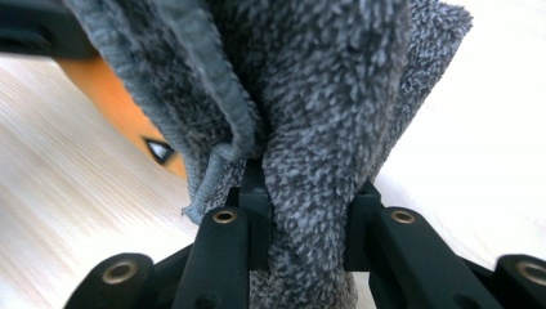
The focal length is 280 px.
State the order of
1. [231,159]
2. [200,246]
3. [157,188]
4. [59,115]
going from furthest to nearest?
[59,115], [157,188], [231,159], [200,246]

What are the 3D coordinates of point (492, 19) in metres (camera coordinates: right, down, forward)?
(0.149, -0.091, 0.188)

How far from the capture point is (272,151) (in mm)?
74

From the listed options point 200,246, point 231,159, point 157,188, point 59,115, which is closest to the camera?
point 200,246

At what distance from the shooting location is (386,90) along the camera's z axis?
6.0cm

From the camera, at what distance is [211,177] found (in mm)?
91

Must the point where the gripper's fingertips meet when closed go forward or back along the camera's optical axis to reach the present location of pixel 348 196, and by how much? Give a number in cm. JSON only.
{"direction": "back", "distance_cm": 4.1}

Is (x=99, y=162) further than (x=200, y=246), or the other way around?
(x=99, y=162)

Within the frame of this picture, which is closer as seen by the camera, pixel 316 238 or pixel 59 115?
pixel 316 238

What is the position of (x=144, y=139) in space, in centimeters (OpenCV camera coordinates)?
(-6.4, -0.7, 14.0)

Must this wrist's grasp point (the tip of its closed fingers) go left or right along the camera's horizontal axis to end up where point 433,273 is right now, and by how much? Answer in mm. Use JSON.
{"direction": "right", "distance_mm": 21}

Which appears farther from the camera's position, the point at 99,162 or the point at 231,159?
the point at 99,162

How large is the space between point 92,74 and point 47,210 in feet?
0.368

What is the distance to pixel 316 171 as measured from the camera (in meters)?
0.068

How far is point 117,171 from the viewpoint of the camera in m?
0.180

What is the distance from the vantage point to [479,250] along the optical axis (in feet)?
0.477

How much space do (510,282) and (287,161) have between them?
5.2cm

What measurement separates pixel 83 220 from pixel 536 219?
258mm

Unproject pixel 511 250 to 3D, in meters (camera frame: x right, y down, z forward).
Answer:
(0.124, 0.050, 0.144)

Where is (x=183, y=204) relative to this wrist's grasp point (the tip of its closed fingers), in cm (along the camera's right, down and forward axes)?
(-6.3, 2.4, 5.7)

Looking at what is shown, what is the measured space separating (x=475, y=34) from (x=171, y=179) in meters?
0.221

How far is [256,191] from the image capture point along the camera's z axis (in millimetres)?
73

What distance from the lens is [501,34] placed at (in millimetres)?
184

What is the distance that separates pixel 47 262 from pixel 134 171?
2.82 inches

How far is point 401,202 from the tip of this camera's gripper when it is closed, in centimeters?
8.0

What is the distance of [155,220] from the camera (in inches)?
6.59
